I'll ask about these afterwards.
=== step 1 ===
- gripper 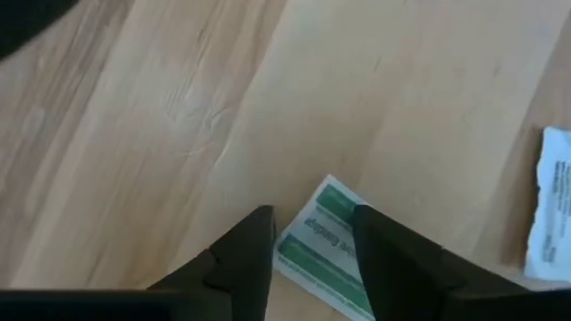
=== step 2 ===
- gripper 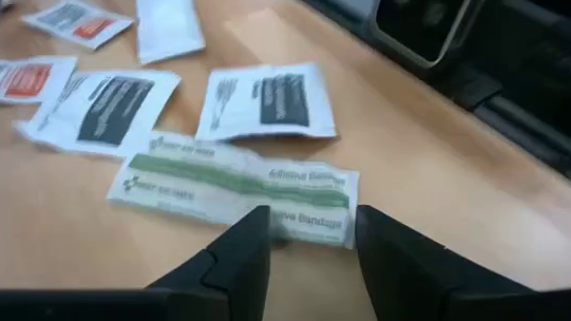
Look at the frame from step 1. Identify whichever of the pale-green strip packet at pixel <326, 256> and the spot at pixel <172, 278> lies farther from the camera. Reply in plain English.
It's the pale-green strip packet at pixel <326, 256>.

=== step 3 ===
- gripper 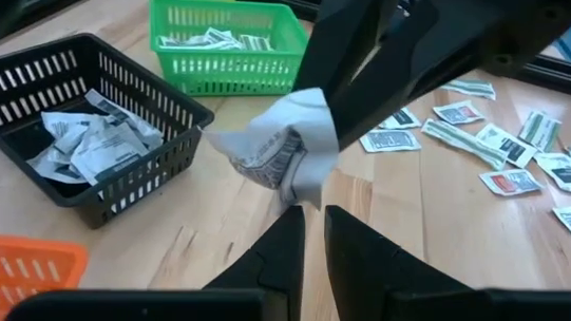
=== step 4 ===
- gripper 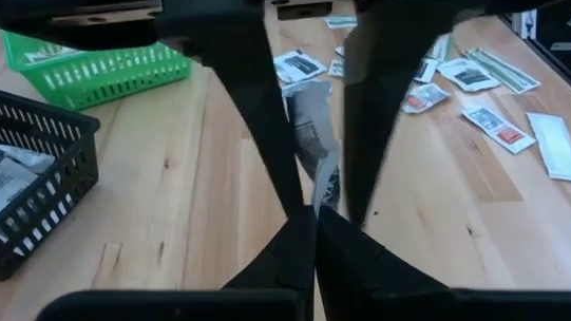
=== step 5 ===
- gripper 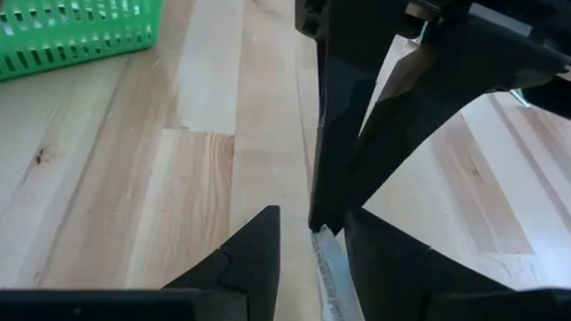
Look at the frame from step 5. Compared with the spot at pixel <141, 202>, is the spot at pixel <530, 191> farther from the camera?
yes

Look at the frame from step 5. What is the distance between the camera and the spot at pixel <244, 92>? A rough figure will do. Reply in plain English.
Depth: 10 in.

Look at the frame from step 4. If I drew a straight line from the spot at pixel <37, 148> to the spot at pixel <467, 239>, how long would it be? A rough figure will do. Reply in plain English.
Just about 13 in.

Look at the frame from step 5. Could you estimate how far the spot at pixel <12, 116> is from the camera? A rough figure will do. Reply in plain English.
Its depth is about 8 in.

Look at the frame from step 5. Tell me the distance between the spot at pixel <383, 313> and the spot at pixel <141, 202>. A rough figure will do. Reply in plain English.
They're about 5 in apart.

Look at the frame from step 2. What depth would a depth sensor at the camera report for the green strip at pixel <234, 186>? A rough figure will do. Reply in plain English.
It's 5 in away.

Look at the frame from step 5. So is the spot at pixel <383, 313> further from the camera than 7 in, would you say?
no

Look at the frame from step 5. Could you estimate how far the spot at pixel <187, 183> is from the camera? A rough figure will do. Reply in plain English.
That's 7 in.

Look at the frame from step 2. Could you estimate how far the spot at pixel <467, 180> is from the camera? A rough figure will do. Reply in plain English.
Somewhere near 5 in.

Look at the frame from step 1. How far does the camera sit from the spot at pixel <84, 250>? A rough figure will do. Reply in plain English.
Estimated at 4 in.

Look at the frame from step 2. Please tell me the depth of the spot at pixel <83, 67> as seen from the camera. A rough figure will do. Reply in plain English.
I'd estimate 7 in.

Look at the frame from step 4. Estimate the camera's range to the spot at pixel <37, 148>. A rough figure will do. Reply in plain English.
The depth is 10 in.

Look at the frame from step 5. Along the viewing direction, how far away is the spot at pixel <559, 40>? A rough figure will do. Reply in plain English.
The camera is 3 in from the spot at pixel <559, 40>.

